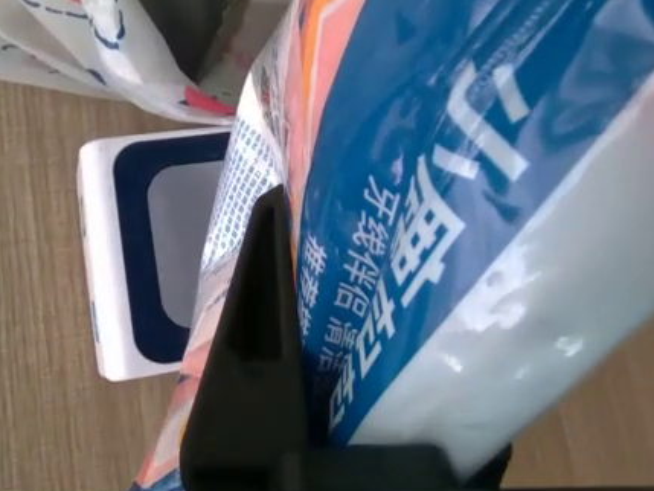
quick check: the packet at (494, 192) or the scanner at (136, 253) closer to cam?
the packet
